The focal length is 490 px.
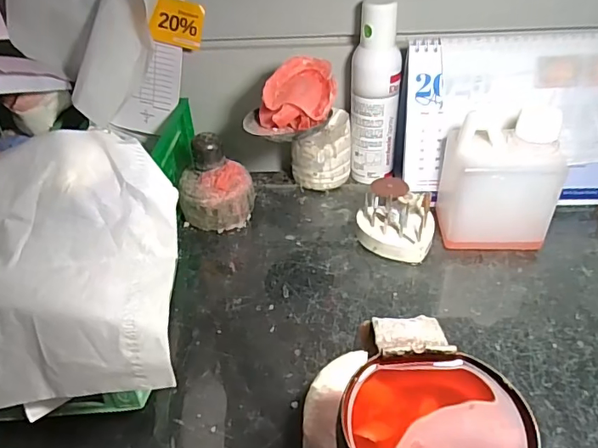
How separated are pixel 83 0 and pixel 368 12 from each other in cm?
27.4

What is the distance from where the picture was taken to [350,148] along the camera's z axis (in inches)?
21.19

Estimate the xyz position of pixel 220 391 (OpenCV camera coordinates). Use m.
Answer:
(-0.057, 0.123, 0.361)

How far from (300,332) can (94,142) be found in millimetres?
210

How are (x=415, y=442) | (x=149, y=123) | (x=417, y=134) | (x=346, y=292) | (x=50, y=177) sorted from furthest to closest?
(x=149, y=123) → (x=417, y=134) → (x=346, y=292) → (x=50, y=177) → (x=415, y=442)

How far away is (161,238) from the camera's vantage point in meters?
0.324

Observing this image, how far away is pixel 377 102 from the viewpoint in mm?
492

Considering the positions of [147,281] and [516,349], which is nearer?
[147,281]

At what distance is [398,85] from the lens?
0.489 metres

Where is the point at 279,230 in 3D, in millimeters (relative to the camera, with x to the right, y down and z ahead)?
(-20, 6, 498)

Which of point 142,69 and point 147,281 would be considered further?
point 142,69

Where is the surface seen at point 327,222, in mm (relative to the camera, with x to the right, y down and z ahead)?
(29, -1, 504)

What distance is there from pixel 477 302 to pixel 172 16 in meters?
0.391

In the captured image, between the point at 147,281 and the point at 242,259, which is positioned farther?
the point at 242,259

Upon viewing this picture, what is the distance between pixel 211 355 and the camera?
38.5cm

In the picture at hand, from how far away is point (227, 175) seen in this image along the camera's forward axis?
1.583 feet

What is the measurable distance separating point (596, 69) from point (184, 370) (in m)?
0.446

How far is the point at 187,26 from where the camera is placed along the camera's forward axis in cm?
48.8

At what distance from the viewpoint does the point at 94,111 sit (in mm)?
464

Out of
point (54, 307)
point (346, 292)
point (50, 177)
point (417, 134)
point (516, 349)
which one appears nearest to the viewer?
point (54, 307)

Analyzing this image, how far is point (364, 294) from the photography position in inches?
16.84

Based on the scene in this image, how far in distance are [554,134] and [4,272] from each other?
423 mm

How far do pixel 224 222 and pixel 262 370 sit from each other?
0.556ft
